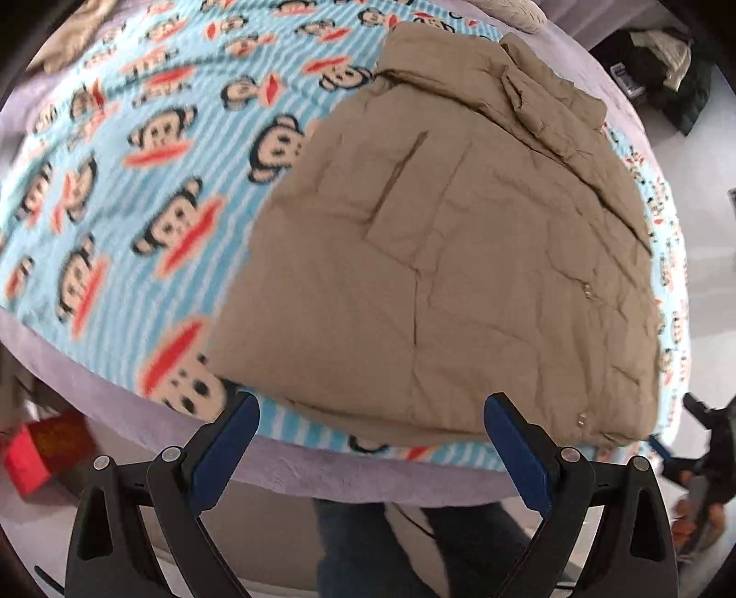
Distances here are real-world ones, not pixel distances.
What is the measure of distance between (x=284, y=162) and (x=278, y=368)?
160mm

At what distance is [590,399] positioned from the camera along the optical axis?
0.630ft

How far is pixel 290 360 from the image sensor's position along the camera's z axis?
156 mm

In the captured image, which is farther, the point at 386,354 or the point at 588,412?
the point at 588,412

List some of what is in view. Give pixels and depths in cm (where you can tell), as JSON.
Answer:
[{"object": "red box", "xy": [41, 445]}, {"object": "tan quilted jacket", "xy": [450, 258], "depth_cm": 18.3}]

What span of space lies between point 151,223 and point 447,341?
23.9cm

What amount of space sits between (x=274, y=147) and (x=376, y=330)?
17.2 cm

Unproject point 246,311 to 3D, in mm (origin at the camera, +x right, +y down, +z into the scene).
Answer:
(-74, -2, 157)

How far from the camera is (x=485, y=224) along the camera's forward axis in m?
0.189

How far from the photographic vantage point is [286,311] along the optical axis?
0.162 m

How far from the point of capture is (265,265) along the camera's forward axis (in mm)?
166

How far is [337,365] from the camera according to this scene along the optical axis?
16.2 centimetres

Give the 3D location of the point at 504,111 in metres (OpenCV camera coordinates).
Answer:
(0.156, -0.238, 0.242)

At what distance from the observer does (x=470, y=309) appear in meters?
0.186

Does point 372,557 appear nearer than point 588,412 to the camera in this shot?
No

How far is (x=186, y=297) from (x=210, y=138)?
0.471 feet

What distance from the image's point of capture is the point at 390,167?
0.185m

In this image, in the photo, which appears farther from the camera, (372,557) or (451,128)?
(372,557)
